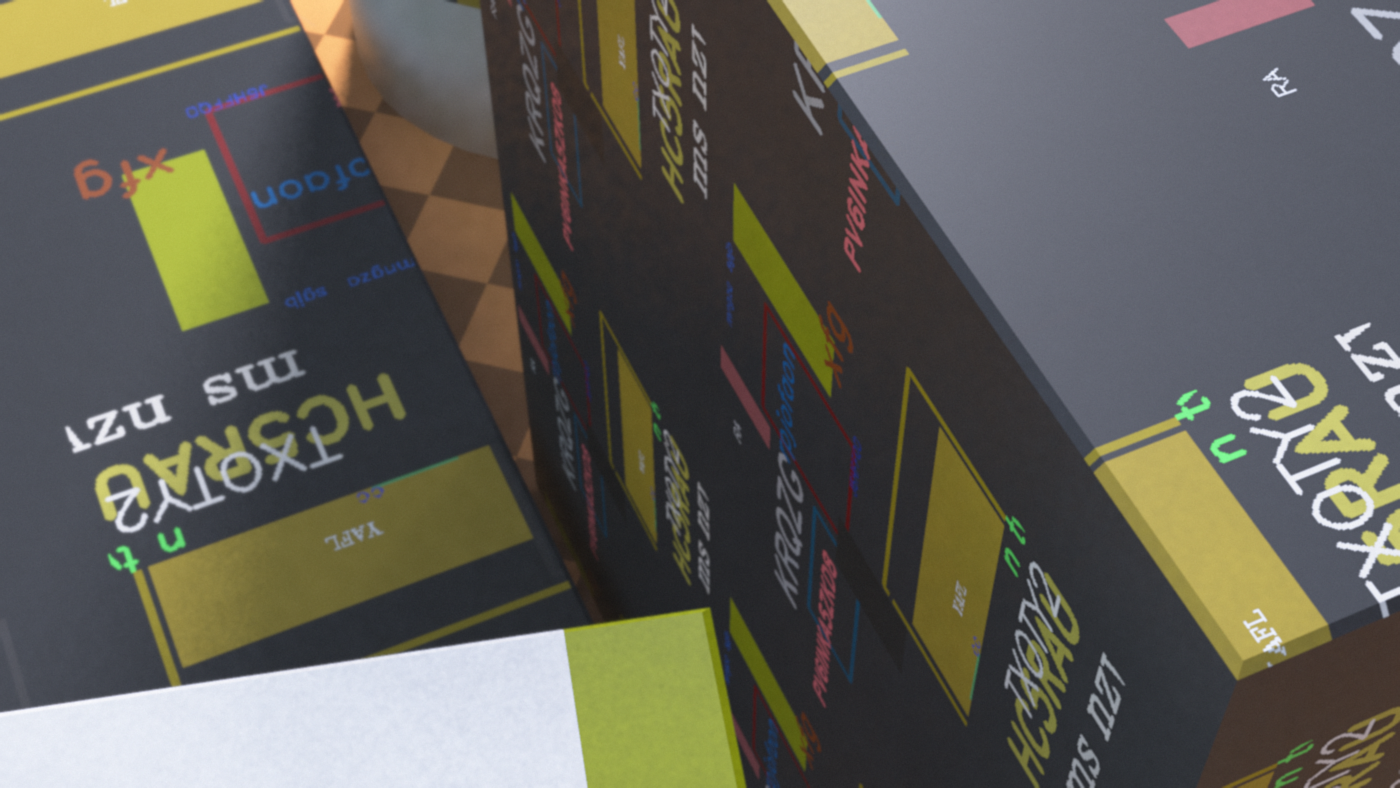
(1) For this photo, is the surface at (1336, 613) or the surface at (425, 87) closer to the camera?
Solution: surface at (1336, 613)
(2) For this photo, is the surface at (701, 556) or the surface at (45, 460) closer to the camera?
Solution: surface at (701, 556)
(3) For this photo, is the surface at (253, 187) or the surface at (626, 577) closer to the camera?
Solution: surface at (626, 577)
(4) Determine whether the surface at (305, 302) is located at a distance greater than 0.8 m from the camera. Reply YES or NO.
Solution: NO
